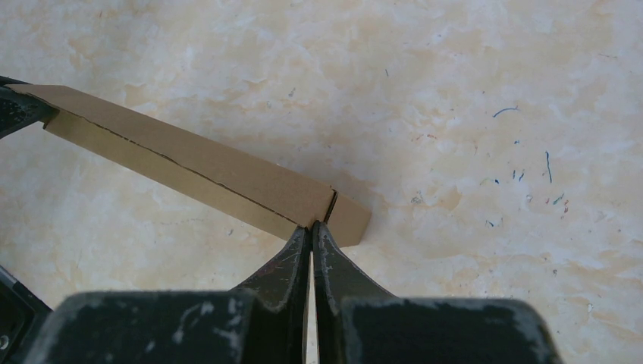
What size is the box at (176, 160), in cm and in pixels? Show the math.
True span: about 22.1 cm
Edges: (58, 113), (362, 234)
Apparent span = sqrt((362 - 58)^2 + (234 - 113)^2) = 327 px
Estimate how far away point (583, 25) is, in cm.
26.2
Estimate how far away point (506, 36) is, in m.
0.276
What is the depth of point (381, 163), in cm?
28.3
